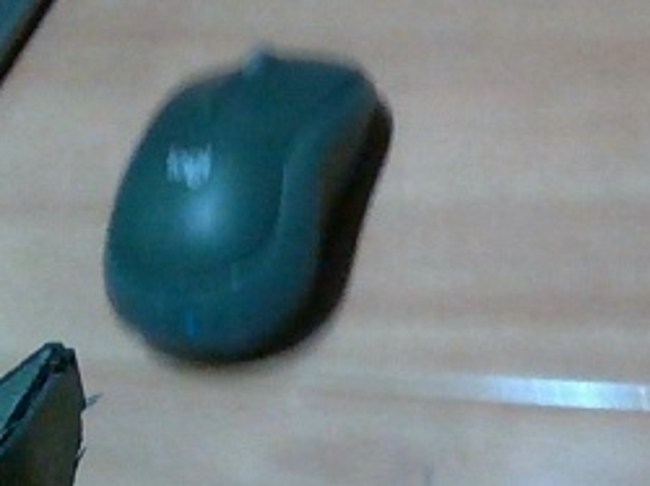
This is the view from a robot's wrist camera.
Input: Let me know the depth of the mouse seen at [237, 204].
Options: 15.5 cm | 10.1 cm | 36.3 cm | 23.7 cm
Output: 23.7 cm
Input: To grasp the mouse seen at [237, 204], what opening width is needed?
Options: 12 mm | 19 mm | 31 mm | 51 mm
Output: 51 mm
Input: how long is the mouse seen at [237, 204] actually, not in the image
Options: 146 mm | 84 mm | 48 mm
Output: 84 mm
